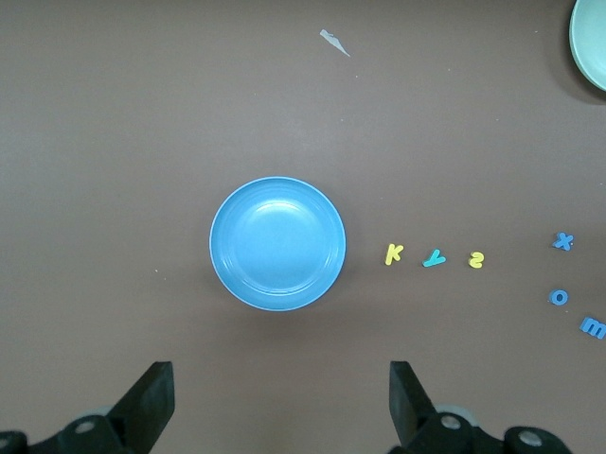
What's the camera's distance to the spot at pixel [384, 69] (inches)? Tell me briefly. 20.9 in.
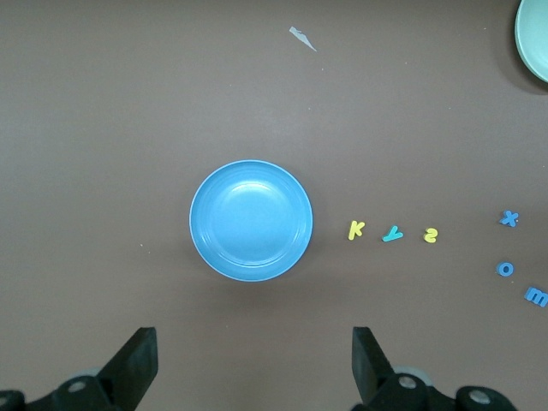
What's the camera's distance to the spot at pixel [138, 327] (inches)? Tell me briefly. 22.6 in.
